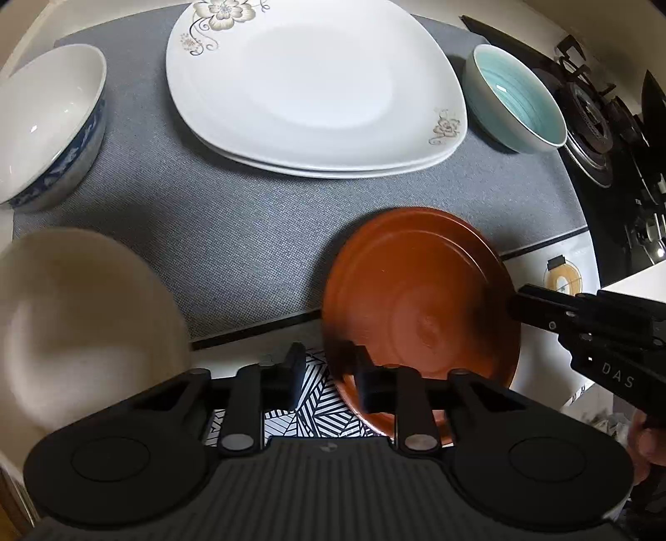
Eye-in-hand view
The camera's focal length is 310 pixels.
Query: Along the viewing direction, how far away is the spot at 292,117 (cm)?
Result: around 16.2 centimeters
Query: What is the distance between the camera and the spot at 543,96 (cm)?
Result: around 21.4 centimeters
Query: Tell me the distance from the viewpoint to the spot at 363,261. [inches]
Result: around 6.4 inches
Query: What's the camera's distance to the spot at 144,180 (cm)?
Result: around 14.7 centimeters
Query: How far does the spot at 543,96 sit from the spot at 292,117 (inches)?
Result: around 10.0 inches
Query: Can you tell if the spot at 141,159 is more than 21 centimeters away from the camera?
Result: no
